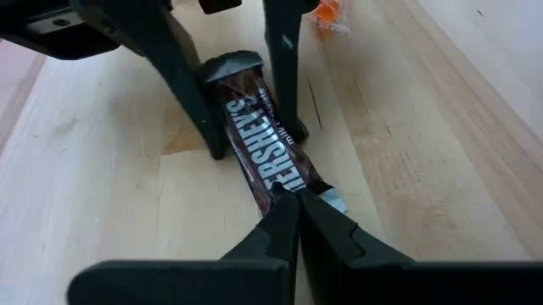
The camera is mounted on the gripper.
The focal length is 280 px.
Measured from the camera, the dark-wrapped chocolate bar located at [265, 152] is 106 millimetres away.
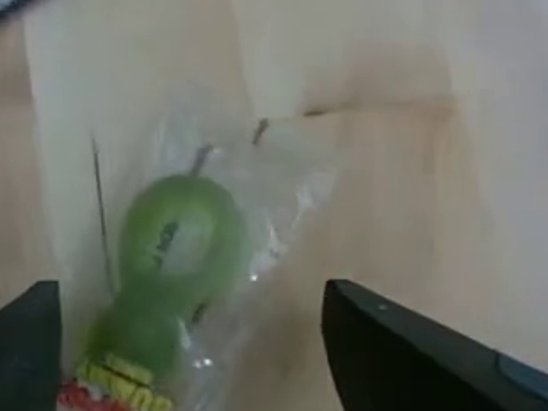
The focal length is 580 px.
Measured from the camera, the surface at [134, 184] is 116 millimetres away.
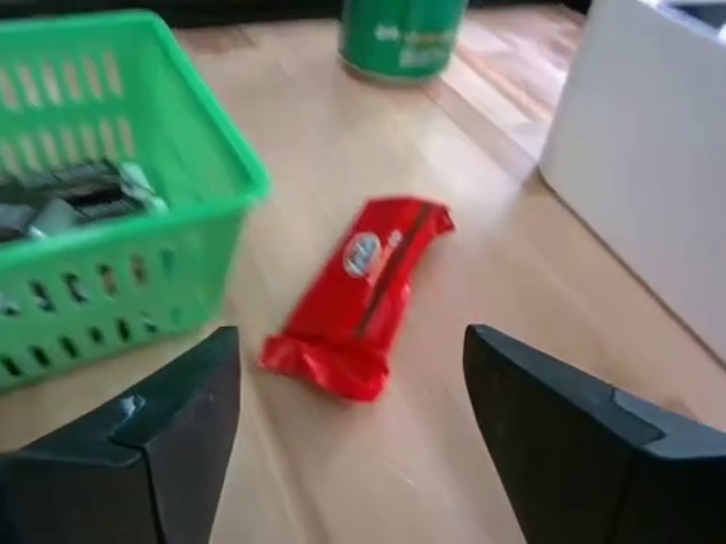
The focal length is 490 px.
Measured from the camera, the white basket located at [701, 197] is 168 millimetres away.
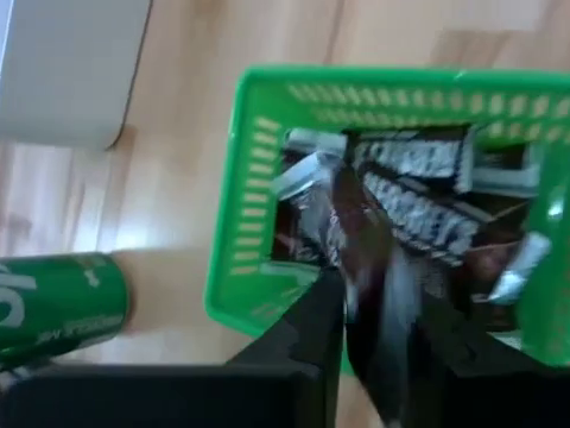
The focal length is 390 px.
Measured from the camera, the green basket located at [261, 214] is 189 millimetres away.
